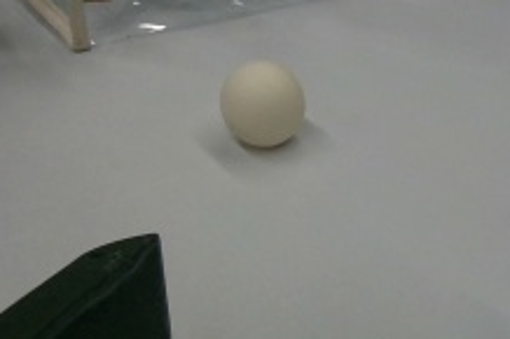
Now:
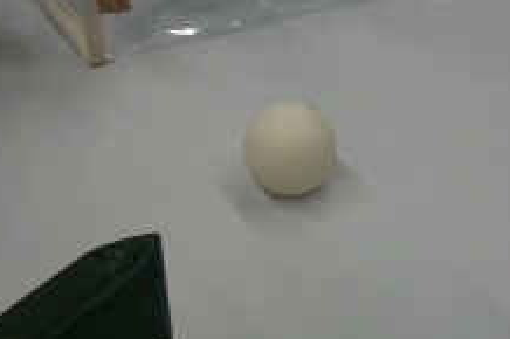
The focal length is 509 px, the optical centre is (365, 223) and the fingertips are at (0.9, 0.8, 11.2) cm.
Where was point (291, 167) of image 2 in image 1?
[265, 119]
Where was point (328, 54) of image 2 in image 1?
[298, 41]
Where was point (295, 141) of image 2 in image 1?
[269, 96]
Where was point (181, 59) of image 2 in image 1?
[161, 46]
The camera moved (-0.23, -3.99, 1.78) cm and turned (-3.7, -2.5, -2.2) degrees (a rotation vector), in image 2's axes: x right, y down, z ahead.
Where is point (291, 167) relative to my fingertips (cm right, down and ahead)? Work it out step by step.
In image 1: (265, 119)
Lens distortion: small
Corrected for the turn = (265, 119) rotated by (3.7, 2.5, 2.2) degrees = (291, 82)
Disparity in y = 82 - 167 = -85 px
Pixels from centre = 82 - 223 = -141 px
Depth = (focal length * move down - pixels from centre * move ahead) / disparity = (509 * (-3.99) - (-141) * 1.78) / (-85) = (-2030.91 - (-250.98)) / (-85) = -1779.93 / (-85) = 20.9 cm
Right of the camera = (x - centre x) * depth / focal length = (291 - 365) * 20.9 / 509 = -3.0 cm
Down from the camera = (y - centre y) * depth / focal length = (167 - 223) * 20.9 / 509 = -2.3 cm
From the fingertips = (right, down, depth) - fingertips = (-3.0, -2.3, 20.9) - (0.9, 0.8, 11.2) = (-3.9, -3.1, 9.7) cm
Between the fingers? no
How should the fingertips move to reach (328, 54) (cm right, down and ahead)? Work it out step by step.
In image 1: (298, 41)
Lens distortion: small
Corrected for the turn = (298, 41) rotated by (3.7, 2.5, 2.2) degrees = (327, 2)
Disparity in y = 2 - 54 = -52 px
Pixels from centre = 2 - 223 = -221 px
Depth = (focal length * move down - pixels from centre * move ahead) / disparity = (509 * (-3.99) - (-221) * 1.78) / (-52) = (-2030.91 - (-393.38)) / (-52) = -1637.53 / (-52) = 31.5 cm
Right of the camera = (x - centre x) * depth / focal length = (328 - 365) * 31.5 / 509 = -2.3 cm
Down from the camera = (y - centre y) * depth / focal length = (54 - 223) * 31.5 / 509 = -10.5 cm
From the fingertips = (right, down, depth) - fingertips = (-2.3, -10.5, 31.5) - (0.9, 0.8, 11.2) = (-3.2, -11.3, 20.3) cm
Between the fingers? no
